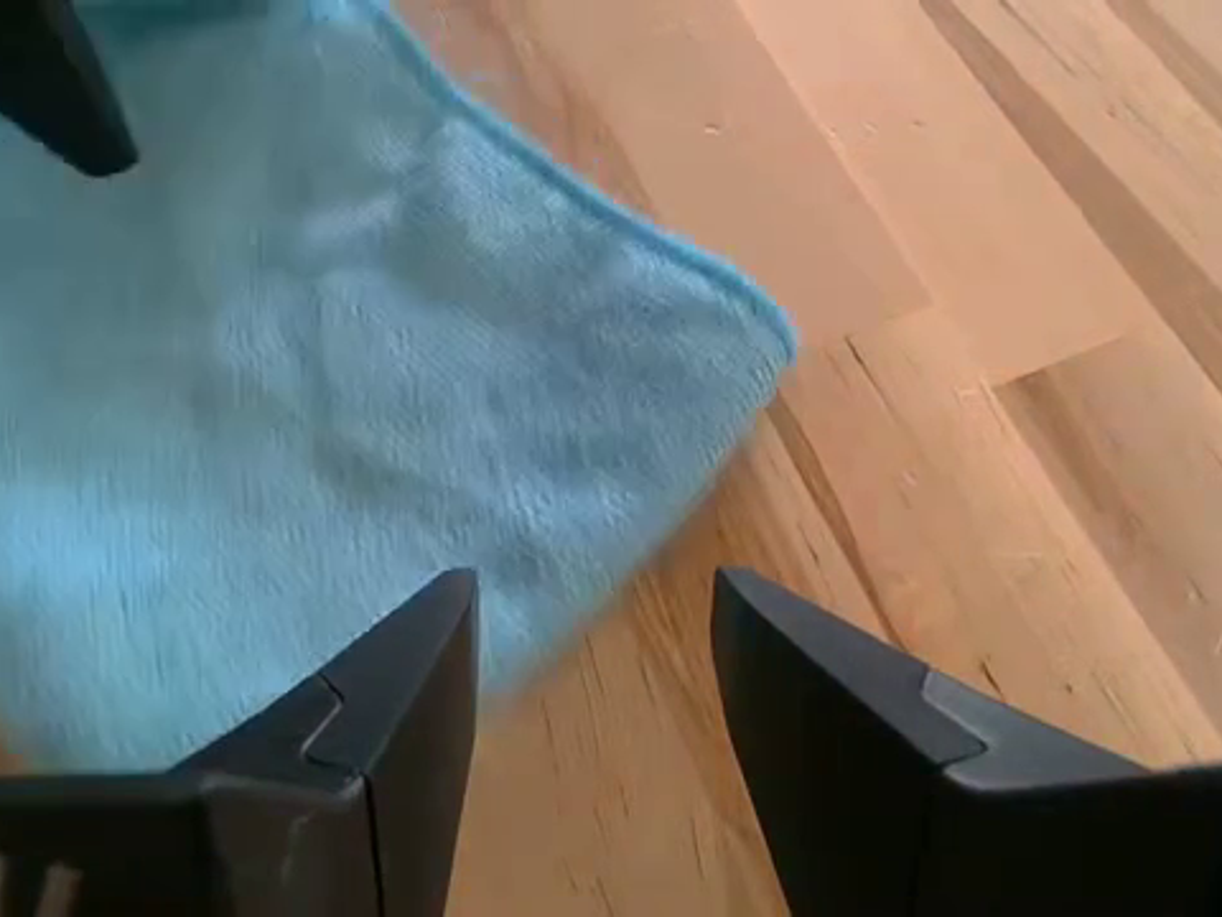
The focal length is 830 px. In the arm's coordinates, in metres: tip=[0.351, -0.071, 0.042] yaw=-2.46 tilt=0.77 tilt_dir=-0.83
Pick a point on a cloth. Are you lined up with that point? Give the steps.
Cloth: pixel (151, 406)
Spot straight below the gripper: (592, 667)
Gap right in the image: about -0.095 m
Gap up in the image: about 0.055 m
Image right, in the arm's axes = (cos(yaw), sin(yaw)) = (cos(-2.46), sin(-2.46)) = (-0.777, -0.630)
Image up, in the arm's axes = (-sin(yaw), cos(yaw)) = (0.630, -0.777)
Move = gap right * image right + gap up * image up = -0.095 * (-0.777, -0.630) + 0.055 * (0.630, -0.777) = (0.108, 0.017) m
New position = tip + move = (0.351, -0.071) + (0.108, 0.017) = (0.459, -0.054) m
Distance to move = sqrt(0.108^2 + 0.017^2) = 0.109 m
Lined up (within 0.02 m)? 0.109 >= 0.02, so no
